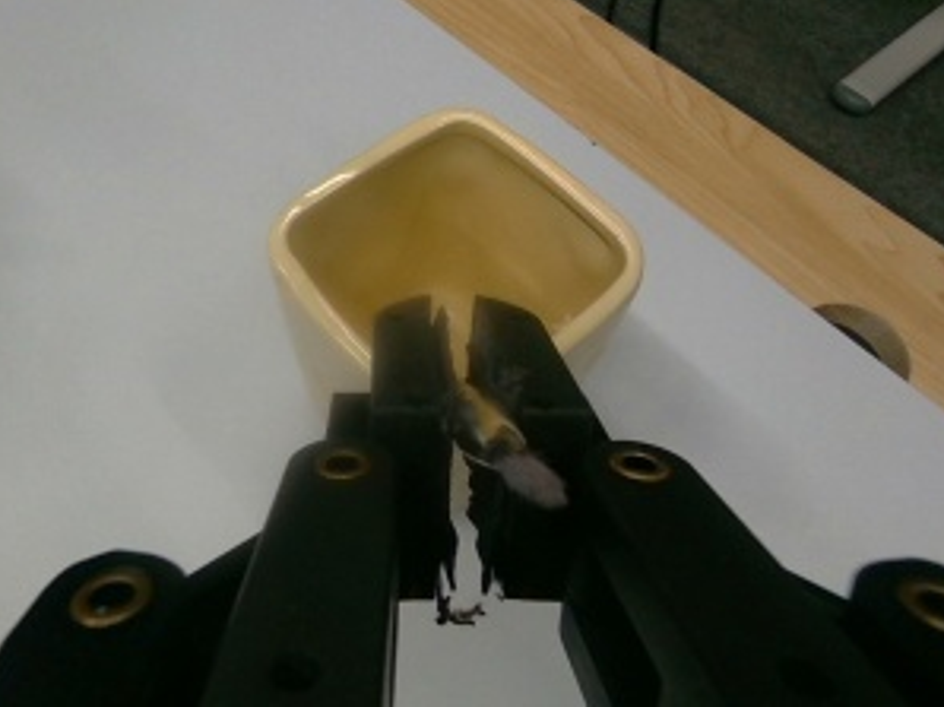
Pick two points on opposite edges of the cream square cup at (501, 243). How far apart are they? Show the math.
Real span ≈ 9.6 cm
Edges: (275, 268), (630, 229)
Apparent span = √((630 − 275)² + (268 − 229)²) = 357 px
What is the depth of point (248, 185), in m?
0.34
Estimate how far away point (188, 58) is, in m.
0.38
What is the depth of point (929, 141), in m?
1.18
